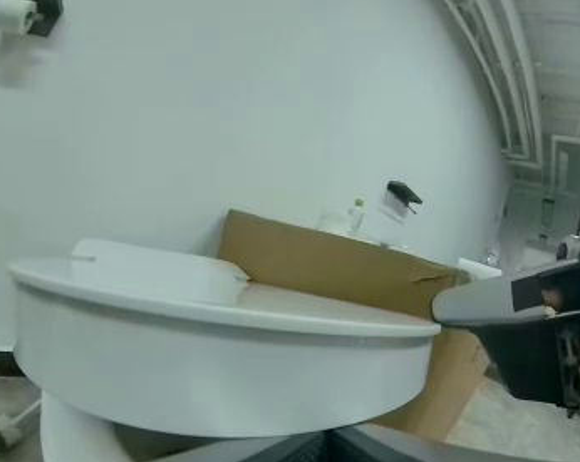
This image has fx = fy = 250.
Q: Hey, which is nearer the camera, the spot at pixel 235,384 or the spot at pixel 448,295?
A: spot at pixel 235,384
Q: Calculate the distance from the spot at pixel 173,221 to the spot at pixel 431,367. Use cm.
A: 82.3
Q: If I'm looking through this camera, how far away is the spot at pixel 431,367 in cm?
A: 27.8
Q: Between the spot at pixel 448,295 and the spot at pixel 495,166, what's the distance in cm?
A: 348.3
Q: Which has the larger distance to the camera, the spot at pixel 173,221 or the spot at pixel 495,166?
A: spot at pixel 495,166
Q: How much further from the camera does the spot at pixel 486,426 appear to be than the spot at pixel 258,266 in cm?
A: 17.7
